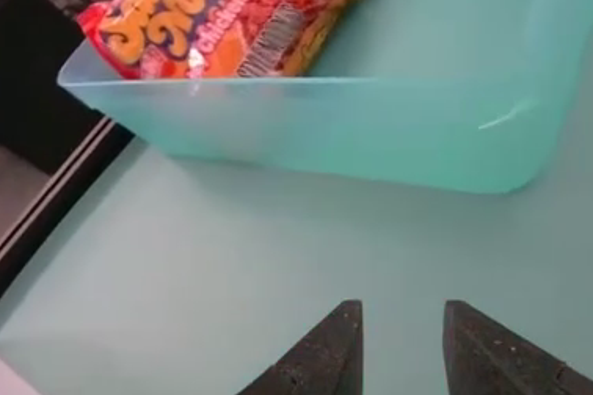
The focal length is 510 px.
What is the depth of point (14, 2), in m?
1.94
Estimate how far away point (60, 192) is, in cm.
32.1
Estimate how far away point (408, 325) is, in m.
0.18
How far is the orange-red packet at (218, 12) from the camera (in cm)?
27.3
